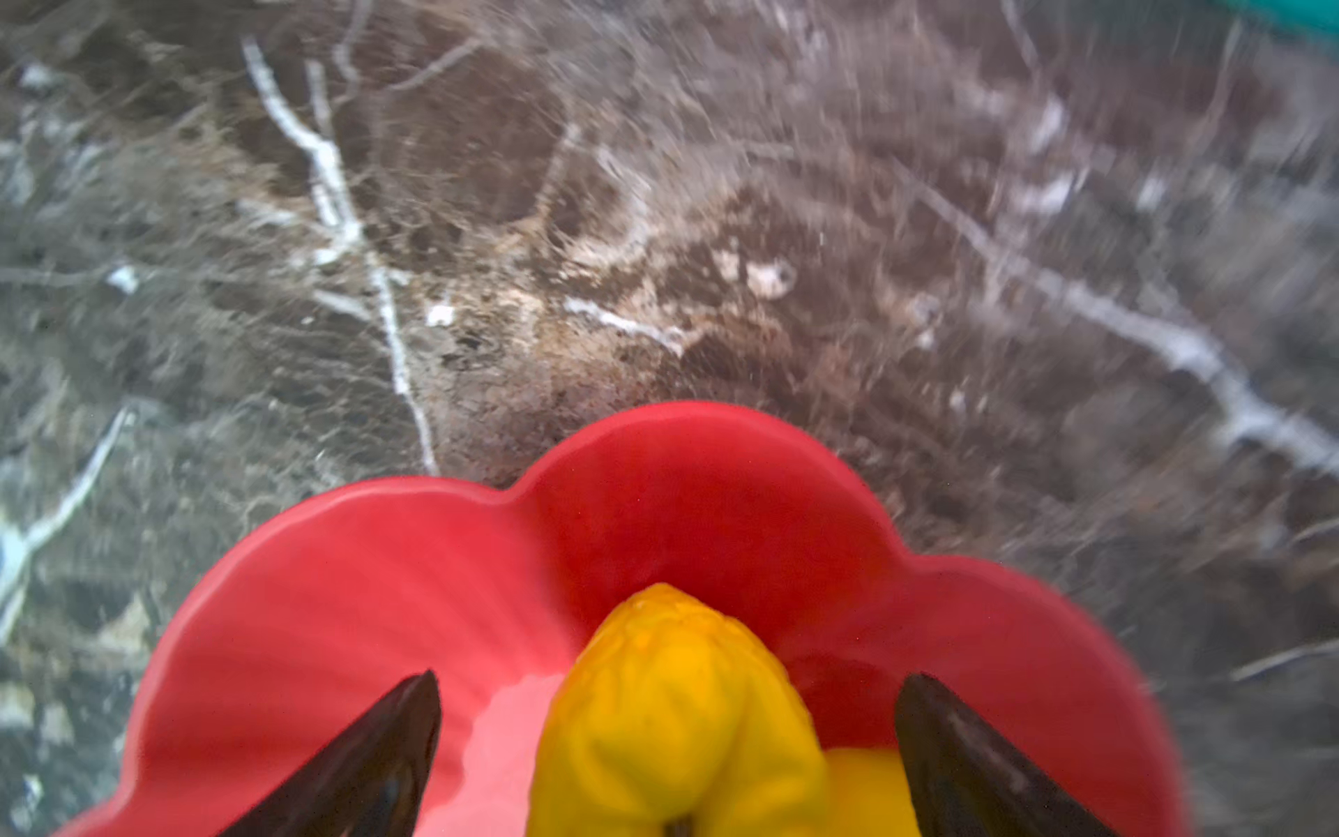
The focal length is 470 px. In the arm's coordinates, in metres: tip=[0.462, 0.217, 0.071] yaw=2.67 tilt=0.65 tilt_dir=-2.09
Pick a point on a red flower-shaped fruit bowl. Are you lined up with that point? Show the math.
Red flower-shaped fruit bowl: at (411, 573)
Where the gripper would land if lowered straight down: (659, 696)
Error right in the image ≈ -0.058 m
Error up in the image ≈ 0.021 m
Image right, in the arm's axes = (cos(yaw), sin(yaw)) = (cos(2.67), sin(2.67)) = (-0.891, 0.454)
Image up, in the arm's axes = (-sin(yaw), cos(yaw)) = (-0.454, -0.891)
Move = error right × image right + error up × image up = -0.058 × (-0.891, 0.454) + 0.021 × (-0.454, -0.891) = (0.042, -0.045) m
New position = tip + move = (0.462, 0.217) + (0.042, -0.045) = (0.504, 0.172) m
Distance to move = √(0.042² + (-0.045)²) = 0.062 m
Lined up (within 0.02 m)? 0.062 ≥ 0.02, so no
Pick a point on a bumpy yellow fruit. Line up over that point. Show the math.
Bumpy yellow fruit: at (676, 736)
Where the gripper would land if lowered straight down: (659, 696)
Error right in the image ≈ 0.003 m
Error up in the image ≈ -0.002 m
Image right, in the arm's axes = (cos(yaw), sin(yaw)) = (cos(2.67), sin(2.67)) = (-0.891, 0.454)
Image up, in the arm's axes = (-sin(yaw), cos(yaw)) = (-0.454, -0.891)
Move = error right × image right + error up × image up = 0.003 × (-0.891, 0.454) + (-0.002) × (-0.454, -0.891) = (-0.002, 0.003) m
New position = tip + move = (0.462, 0.217) + (-0.002, 0.003) = (0.460, 0.220) m
Distance to move = √((-0.002)² + 0.003²) = 0.004 m
Lined up to begin with (within 0.02 m)? 0.004 < 0.02, so yes
